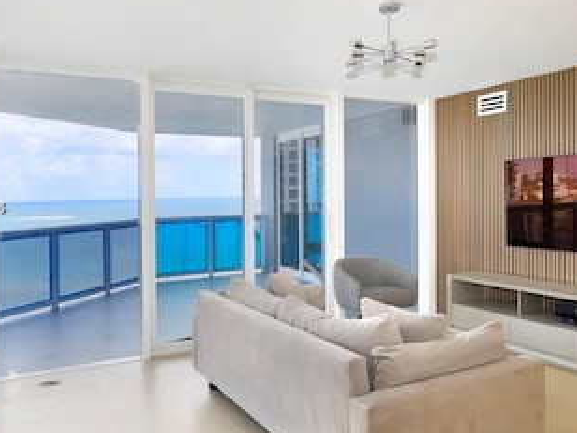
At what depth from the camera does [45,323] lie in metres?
6.17

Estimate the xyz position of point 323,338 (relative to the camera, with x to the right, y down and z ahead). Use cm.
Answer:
(19, 63, 304)

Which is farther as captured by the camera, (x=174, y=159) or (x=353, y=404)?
(x=174, y=159)

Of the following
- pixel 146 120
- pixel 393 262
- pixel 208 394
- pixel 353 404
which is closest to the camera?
pixel 353 404

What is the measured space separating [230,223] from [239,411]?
233cm

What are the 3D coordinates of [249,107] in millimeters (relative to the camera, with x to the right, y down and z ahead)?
(-363, -1082, 5879)

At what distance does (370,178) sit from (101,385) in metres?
3.57

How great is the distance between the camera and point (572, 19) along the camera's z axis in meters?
3.55

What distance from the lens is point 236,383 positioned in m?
3.77

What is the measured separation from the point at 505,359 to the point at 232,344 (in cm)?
172

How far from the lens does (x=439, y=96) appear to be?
643cm

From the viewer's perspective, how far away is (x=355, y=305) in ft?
19.3

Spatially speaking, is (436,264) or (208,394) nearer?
(208,394)

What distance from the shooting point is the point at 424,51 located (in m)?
3.46

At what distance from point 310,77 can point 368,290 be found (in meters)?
2.21

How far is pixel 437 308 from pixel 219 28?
4133 mm

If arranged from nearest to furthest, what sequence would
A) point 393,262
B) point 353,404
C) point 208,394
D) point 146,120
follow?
point 353,404 < point 208,394 < point 146,120 < point 393,262

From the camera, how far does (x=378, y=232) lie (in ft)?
22.4

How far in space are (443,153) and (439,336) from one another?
12.8 feet

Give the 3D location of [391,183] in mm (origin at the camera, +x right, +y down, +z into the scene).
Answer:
(1240, -389, 6873)

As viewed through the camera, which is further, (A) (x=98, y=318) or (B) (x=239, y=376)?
(A) (x=98, y=318)

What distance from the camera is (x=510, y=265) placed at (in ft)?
18.4

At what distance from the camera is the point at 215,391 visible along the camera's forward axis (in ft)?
14.4
